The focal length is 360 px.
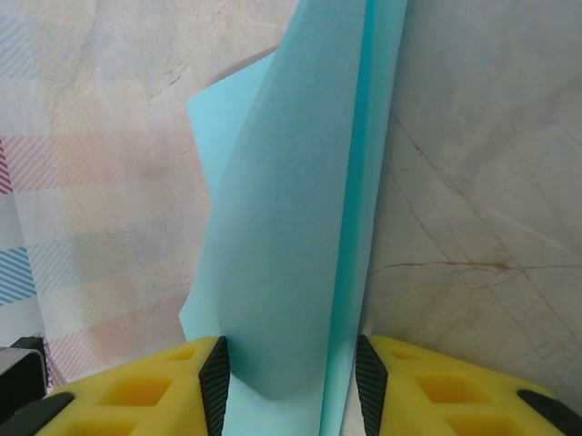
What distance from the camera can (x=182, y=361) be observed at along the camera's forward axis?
0.246 feet

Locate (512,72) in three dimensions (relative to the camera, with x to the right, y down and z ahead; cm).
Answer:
(3.8, -2.5, 6.0)

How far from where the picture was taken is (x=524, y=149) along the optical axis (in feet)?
0.200

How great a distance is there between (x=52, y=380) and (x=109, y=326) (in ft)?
1.468

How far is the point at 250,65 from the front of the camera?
0.105 metres

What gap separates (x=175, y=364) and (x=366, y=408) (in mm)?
45

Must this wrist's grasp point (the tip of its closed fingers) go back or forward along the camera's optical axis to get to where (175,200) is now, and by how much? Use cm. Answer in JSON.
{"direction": "forward", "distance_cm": 6.5}

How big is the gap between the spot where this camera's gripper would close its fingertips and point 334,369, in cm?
1.4

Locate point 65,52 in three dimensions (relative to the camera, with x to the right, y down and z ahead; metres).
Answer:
(-0.140, -0.106, 0.224)

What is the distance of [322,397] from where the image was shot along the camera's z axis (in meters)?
0.101

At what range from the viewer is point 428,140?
73mm

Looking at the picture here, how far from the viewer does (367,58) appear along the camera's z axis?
0.071 meters

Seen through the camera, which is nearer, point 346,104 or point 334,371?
point 346,104

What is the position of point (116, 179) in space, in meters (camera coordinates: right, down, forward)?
(-0.097, -0.023, 0.203)

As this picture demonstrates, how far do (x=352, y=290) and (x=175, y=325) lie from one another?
12.6cm

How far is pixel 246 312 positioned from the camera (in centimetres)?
9.5

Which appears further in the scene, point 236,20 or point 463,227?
point 236,20

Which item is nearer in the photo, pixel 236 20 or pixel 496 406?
pixel 496 406

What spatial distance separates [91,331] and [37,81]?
0.221 meters

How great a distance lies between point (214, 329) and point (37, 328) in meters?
0.658

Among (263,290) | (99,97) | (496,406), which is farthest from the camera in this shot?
(99,97)

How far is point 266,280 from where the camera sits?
0.295 feet

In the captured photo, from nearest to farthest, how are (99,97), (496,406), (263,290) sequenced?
(496,406) < (263,290) < (99,97)

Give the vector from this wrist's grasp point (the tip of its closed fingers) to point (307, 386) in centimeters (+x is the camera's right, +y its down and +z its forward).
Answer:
(0.4, 1.2, 0.6)

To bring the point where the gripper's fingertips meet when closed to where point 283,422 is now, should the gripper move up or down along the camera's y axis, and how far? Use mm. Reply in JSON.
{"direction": "down", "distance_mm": 24}

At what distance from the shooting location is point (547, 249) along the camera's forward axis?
6.1cm

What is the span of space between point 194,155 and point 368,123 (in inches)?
3.28
